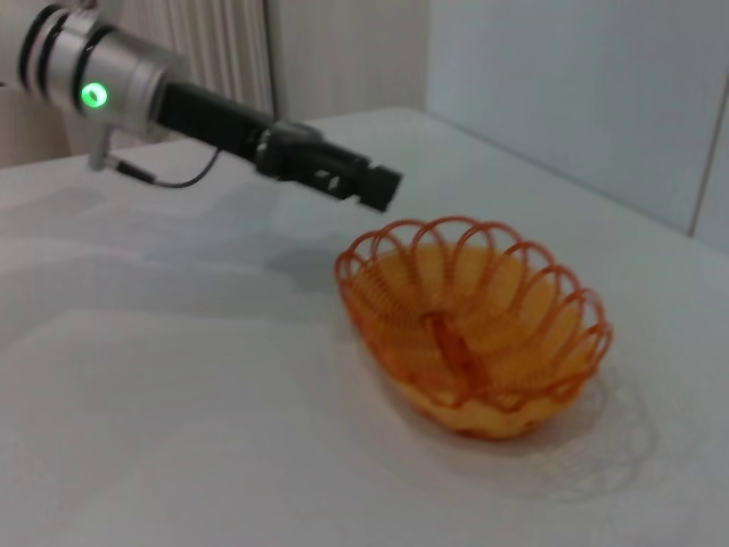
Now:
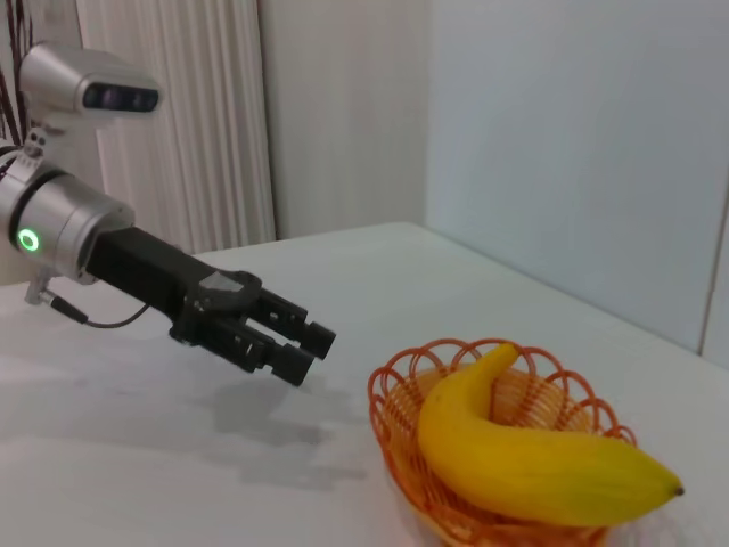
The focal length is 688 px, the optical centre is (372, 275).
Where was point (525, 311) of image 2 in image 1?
[521, 194]
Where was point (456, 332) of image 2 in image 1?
[450, 214]
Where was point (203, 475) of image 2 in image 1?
[200, 341]
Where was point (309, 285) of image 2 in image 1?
hidden
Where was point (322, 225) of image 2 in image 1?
[325, 115]
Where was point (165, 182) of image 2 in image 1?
hidden
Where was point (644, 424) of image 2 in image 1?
[628, 298]
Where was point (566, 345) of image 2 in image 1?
[559, 226]
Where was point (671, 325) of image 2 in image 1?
[665, 206]
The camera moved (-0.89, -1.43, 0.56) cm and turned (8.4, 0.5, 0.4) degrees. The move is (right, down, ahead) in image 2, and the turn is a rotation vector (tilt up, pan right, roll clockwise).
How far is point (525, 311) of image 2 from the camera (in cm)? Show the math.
Same point in image 1: (521, 194)
Lens distortion: small
Without the rotation = (521, 194) rotated by (-8.4, -0.5, -0.4) degrees = (514, 294)
Shift in y = 294 - 311 = -17 px
Pixels from centre = 294 - 275 = 19 px
Depth = (focal length × move down - pixels from centre × move ahead) / shift = (688 × (-1.43) - 19 × 0.56) / (-17) = (-983.84 - 10.64) / (-17) = -994.48 / (-17) = 58.5 cm
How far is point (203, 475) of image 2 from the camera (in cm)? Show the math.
Same point in image 1: (200, 341)
Lens distortion: small
Without the rotation = (200, 341) rotated by (-8.4, -0.5, -0.4) degrees = (190, 447)
Shift in y = 447 - 475 = -28 px
Pixels from centre = 447 - 275 = 172 px
Depth = (focal length × move down - pixels from centre × move ahead) / shift = (688 × (-1.43) - 172 × 0.56) / (-28) = (-983.84 - 96.32) / (-28) = -1080.16 / (-28) = 38.6 cm
